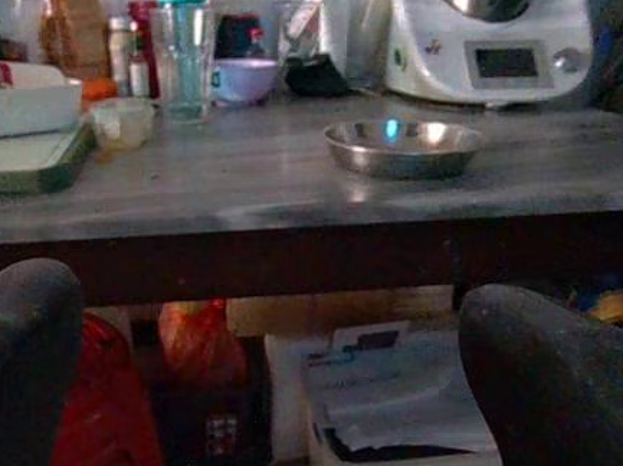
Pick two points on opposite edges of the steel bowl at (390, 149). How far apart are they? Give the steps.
Real size ≈ 12.8 cm
Edges: (331, 149), (476, 149)
Apparent size = 476 - 331 = 145 px
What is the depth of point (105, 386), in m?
0.700
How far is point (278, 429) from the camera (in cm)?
110.0
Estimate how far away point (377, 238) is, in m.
0.493
